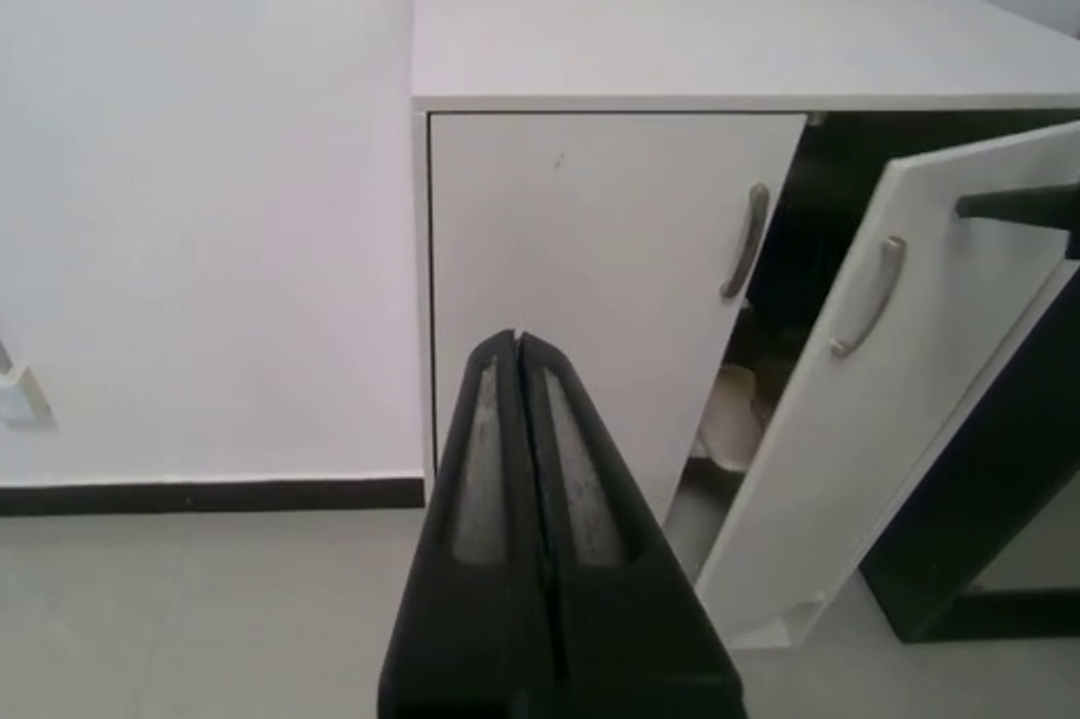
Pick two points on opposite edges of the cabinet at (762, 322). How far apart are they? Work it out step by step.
Physical span ≈ 55.7 cm
Edge pixels: (423, 322), (1016, 322)
Span in the image = 1016 − 423 = 593 px
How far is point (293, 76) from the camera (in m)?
0.755
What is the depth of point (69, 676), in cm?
104.1
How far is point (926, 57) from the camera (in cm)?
54.4
